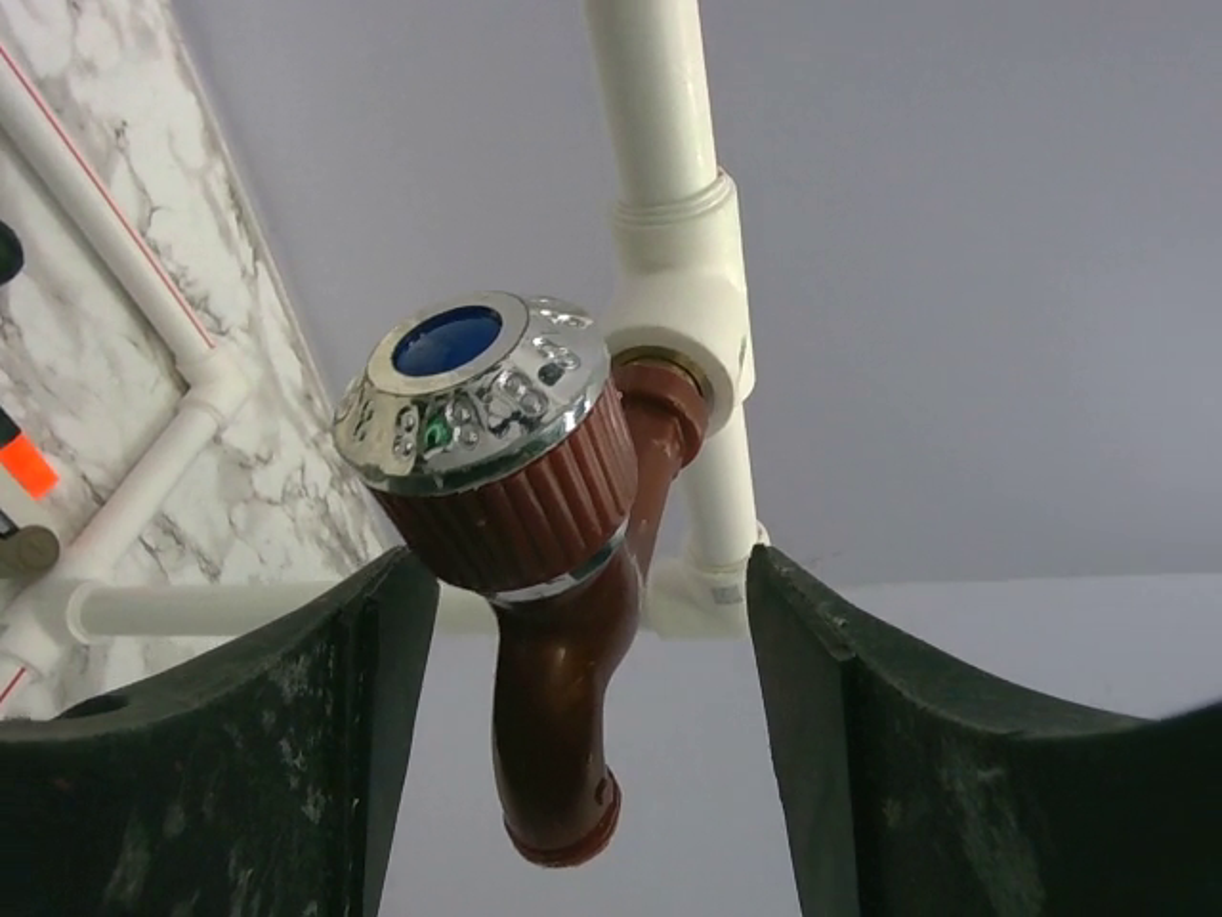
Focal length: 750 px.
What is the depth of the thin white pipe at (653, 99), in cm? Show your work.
Actual span ≈ 2.2 cm
Opposite edges: (604, 105), (706, 93)
Span in pixels = √((706 − 604)² + (105 − 93)²) = 103 px
Depth = focal length × actual span / span in pixels = 750 × 2.2 / 103 = 16.0 cm
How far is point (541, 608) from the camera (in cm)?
11.0
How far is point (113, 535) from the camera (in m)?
0.427
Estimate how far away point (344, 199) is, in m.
0.587
